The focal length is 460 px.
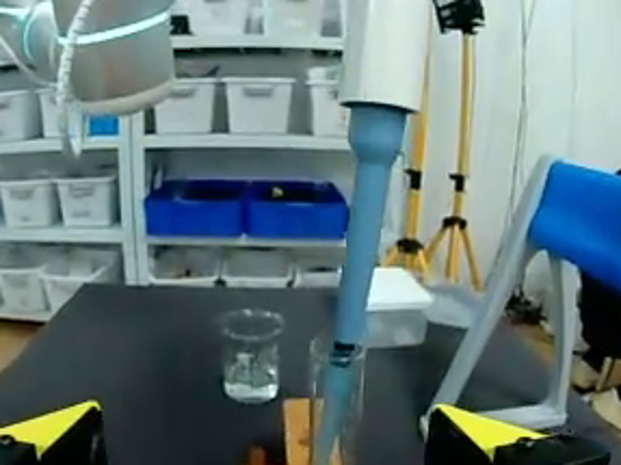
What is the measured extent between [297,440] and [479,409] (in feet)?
0.855

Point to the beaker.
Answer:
(254, 353)

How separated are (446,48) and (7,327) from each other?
2.768m

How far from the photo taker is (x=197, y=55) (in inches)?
82.40

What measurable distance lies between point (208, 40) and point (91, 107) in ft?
5.020

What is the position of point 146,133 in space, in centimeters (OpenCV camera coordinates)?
(-69.9, -43.5, 184.4)

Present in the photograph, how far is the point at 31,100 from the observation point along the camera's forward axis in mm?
1768

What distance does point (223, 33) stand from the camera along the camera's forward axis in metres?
1.783

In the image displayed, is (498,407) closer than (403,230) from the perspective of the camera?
Yes

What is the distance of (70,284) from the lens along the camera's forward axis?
1832 millimetres

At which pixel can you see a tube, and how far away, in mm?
(329, 405), 161 mm

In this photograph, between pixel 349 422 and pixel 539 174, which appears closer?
pixel 349 422

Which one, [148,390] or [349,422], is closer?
[349,422]

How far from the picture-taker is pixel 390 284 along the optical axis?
62.5cm

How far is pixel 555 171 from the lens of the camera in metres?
0.329

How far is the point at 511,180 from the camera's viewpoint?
8.229 ft

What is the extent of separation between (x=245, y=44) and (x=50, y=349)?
5.020 feet

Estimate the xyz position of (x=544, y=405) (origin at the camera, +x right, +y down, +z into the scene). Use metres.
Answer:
(0.253, 0.179, 0.417)

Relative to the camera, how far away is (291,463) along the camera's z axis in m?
0.255
